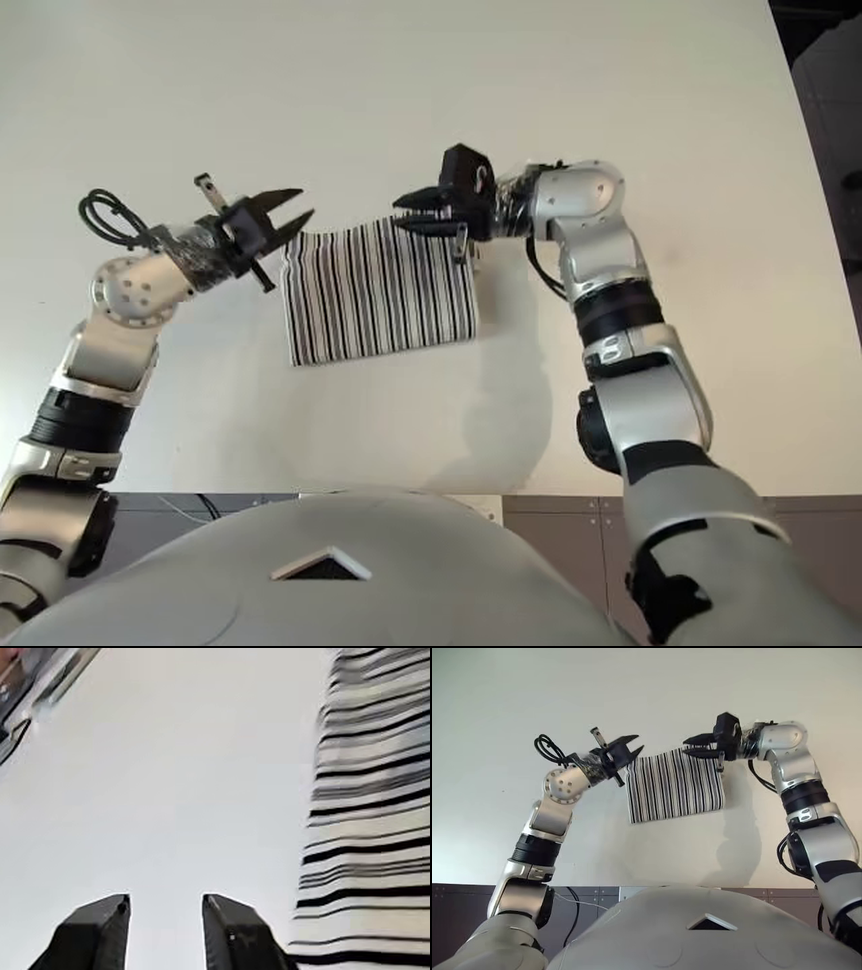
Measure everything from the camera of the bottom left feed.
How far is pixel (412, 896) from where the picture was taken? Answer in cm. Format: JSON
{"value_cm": 15}
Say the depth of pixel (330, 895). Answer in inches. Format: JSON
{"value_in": 7}
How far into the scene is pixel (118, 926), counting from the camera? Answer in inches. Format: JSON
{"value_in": 3}
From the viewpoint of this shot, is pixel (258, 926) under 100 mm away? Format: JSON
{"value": true}
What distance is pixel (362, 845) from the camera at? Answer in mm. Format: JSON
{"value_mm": 178}
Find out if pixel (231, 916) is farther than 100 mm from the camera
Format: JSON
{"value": false}
